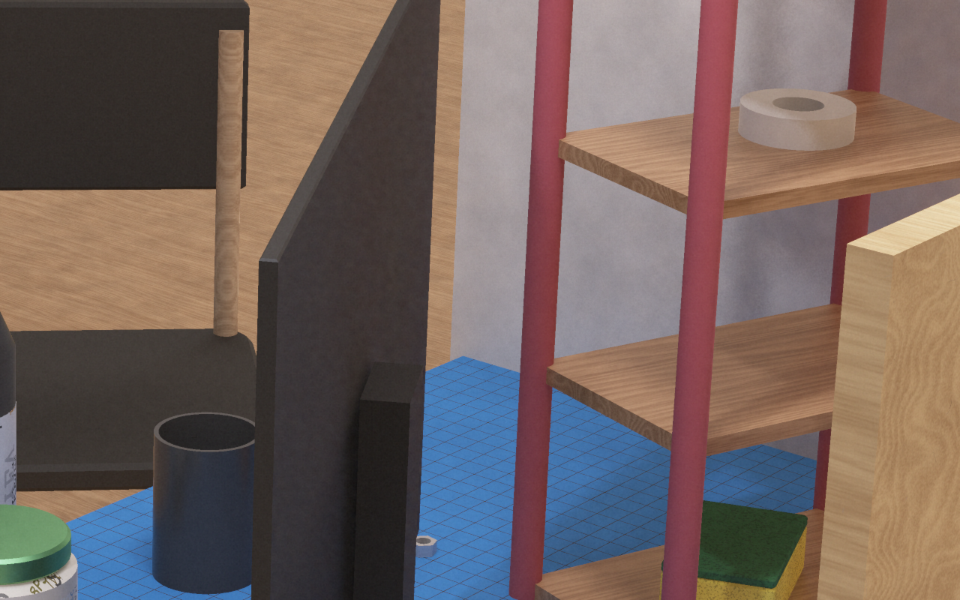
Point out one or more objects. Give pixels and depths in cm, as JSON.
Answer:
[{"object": "nut", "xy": [425, 547], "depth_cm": 215.4}]

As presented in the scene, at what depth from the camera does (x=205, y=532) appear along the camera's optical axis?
81.63 inches

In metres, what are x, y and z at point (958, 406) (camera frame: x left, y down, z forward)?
(-0.187, 0.042, 1.299)

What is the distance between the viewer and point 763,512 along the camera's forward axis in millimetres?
2128

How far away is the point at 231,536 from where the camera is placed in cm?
208.0

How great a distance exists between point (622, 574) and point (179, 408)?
153.8 centimetres

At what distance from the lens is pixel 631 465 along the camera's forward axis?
2.324m

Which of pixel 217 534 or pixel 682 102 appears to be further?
pixel 682 102

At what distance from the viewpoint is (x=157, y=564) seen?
6.886ft

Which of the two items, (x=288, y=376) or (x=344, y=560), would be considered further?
(x=344, y=560)

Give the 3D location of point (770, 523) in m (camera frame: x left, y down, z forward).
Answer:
(-0.185, 0.142, 2.111)

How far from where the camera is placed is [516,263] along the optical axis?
2468 mm

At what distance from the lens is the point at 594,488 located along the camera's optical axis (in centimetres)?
228.1

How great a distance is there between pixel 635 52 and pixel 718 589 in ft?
1.569

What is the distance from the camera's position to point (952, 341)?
50.47 inches

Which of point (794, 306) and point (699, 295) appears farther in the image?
point (794, 306)

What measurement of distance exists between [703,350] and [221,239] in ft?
6.301

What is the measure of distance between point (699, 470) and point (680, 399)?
46 mm
